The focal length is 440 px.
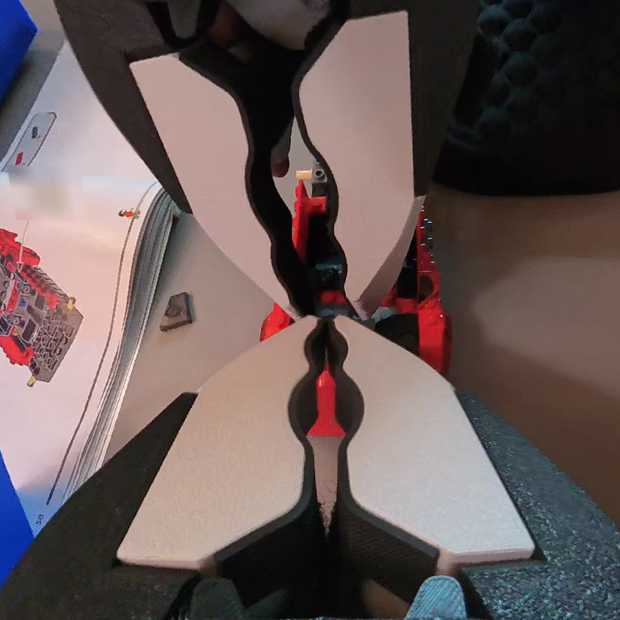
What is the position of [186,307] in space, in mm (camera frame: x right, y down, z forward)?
(-58, 0, 211)

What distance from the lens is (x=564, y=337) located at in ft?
0.563

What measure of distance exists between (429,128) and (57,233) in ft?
0.620

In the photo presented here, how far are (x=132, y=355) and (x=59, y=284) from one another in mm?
51

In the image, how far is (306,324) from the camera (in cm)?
12.0

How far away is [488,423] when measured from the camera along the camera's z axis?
84 millimetres

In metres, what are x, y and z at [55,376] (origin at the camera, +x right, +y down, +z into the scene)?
(-0.118, 0.032, 0.207)

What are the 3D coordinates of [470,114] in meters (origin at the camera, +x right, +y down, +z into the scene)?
(0.072, -0.086, 0.204)

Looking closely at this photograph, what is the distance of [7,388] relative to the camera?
211mm

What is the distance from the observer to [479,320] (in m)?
0.182

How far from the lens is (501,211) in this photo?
0.202 metres

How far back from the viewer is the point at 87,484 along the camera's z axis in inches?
2.94

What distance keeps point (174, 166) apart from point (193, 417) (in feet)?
0.244

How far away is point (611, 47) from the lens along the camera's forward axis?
0.204m

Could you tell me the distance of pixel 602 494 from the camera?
5.71 inches
